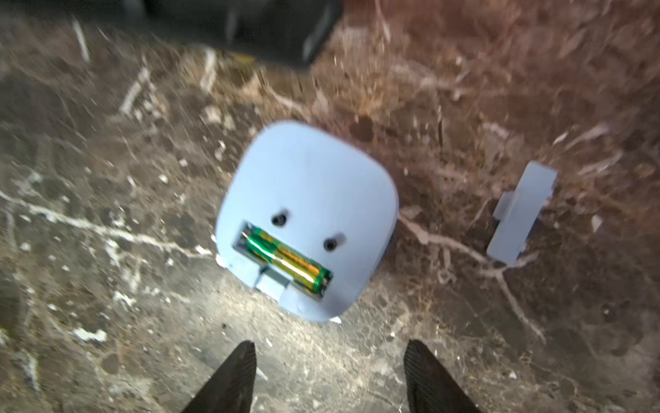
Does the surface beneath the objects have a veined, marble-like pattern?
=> Yes, it does.
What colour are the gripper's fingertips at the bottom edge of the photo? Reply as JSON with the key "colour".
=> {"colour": "black"}
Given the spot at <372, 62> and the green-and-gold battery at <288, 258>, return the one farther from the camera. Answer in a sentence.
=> Out of the spot at <372, 62> and the green-and-gold battery at <288, 258>, the one further from the camera is the spot at <372, 62>.
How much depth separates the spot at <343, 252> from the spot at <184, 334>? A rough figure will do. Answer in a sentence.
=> The additional distance from the camera to the spot at <184, 334>, beyond the spot at <343, 252>, is 0.06 m.
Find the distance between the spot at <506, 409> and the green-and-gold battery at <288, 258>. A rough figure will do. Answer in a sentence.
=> Measured in 3D, the distance from the spot at <506, 409> to the green-and-gold battery at <288, 258> is 0.16 m.
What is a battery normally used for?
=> It is used to supply electrical power to a device.
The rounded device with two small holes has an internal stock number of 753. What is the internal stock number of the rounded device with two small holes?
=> 753
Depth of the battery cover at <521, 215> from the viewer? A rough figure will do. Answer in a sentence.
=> The battery cover at <521, 215> appears at a camera distance of 0.14 m.
